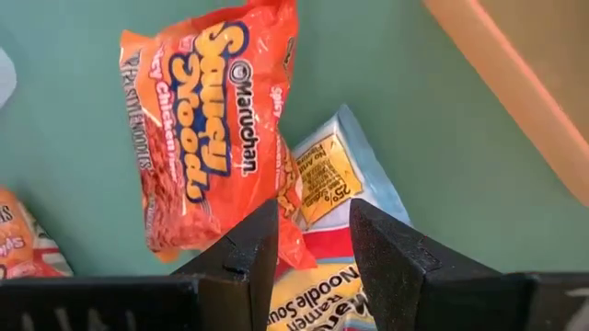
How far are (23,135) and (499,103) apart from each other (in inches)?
13.00

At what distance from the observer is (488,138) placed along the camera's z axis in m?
0.17

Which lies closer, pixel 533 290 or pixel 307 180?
pixel 533 290

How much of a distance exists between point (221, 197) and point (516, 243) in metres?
0.17

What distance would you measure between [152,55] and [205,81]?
4.6 centimetres

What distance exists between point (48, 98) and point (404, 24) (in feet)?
0.81

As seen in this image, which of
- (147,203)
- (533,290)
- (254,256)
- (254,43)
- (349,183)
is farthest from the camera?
(147,203)

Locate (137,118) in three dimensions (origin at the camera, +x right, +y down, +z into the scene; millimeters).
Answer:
(-91, -27, 176)

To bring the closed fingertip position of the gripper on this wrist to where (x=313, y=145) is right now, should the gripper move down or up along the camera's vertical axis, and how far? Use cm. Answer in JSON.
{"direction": "up", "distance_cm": 2.9}

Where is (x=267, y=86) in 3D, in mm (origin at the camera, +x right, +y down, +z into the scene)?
(-11, -35, 135)

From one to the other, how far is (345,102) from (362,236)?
3.99 inches

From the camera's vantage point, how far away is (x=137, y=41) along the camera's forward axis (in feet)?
0.58

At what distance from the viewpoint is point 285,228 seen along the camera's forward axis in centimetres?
14.3

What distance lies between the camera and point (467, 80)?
0.16 meters

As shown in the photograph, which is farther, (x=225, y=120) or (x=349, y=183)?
(x=349, y=183)

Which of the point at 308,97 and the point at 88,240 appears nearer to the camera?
the point at 308,97

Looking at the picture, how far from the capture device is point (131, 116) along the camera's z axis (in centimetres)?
17.9

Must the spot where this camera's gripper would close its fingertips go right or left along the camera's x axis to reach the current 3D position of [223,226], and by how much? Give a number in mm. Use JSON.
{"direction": "left", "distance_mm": 44}

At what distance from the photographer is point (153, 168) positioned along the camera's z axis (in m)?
0.18

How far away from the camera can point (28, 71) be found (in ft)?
0.71

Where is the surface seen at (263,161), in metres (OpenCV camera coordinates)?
(-0.013, -0.001, 0.136)

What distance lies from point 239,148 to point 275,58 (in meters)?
0.04

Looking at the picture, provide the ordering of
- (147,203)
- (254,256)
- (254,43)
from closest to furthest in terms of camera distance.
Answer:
(254,256), (254,43), (147,203)

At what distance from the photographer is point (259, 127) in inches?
5.24

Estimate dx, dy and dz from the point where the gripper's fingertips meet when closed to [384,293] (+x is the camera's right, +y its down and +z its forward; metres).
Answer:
(0.014, 0.016, -0.030)

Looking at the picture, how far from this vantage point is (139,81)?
17.2cm

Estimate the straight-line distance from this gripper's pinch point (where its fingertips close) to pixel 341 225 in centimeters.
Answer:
4.9
